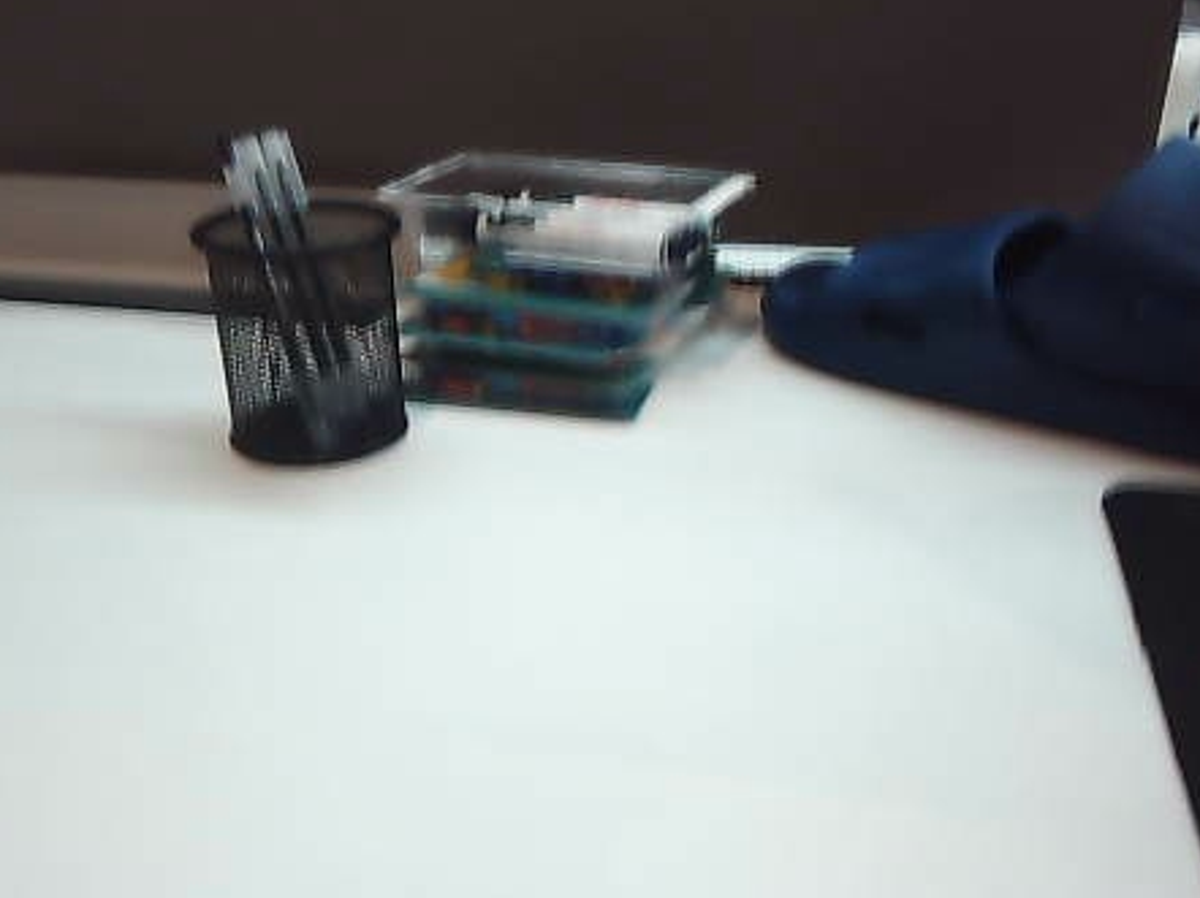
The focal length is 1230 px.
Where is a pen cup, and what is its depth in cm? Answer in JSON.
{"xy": [302, 310], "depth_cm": 52.2}
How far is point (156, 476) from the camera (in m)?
0.55
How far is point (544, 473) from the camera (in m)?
0.54
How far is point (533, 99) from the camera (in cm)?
74.6
